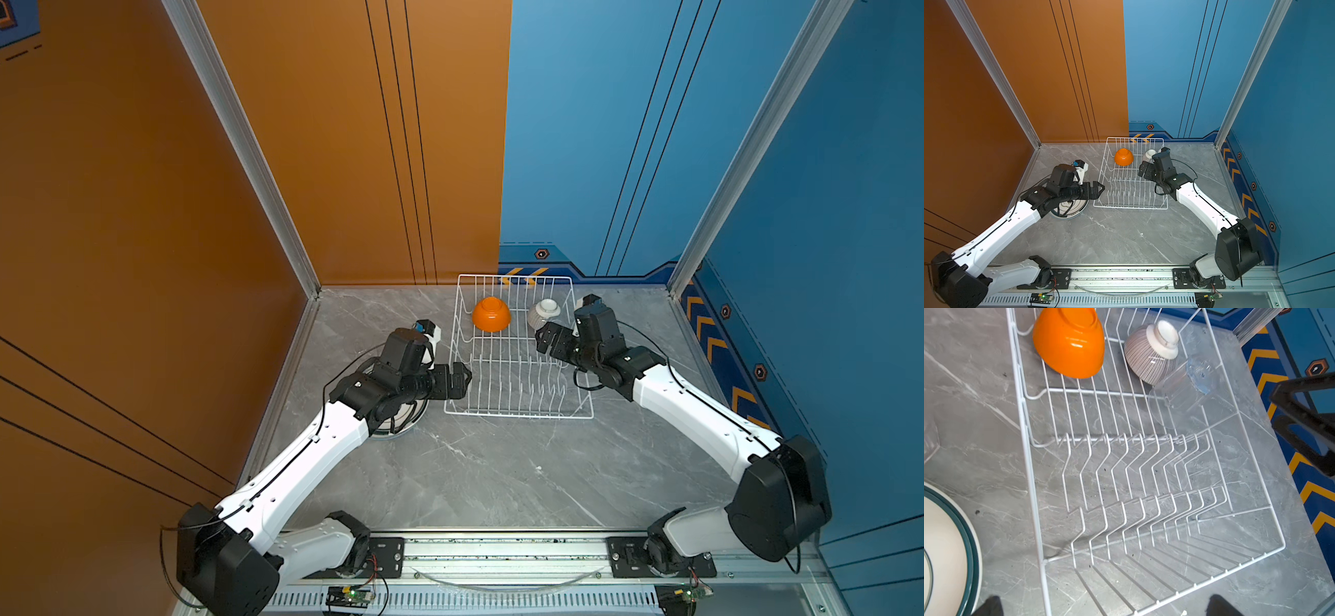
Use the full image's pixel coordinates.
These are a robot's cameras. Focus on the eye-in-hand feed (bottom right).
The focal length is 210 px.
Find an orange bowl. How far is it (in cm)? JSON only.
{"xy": [1070, 338], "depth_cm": 29.5}
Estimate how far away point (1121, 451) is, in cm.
36.5
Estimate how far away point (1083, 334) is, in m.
0.30
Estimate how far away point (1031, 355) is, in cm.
34.4
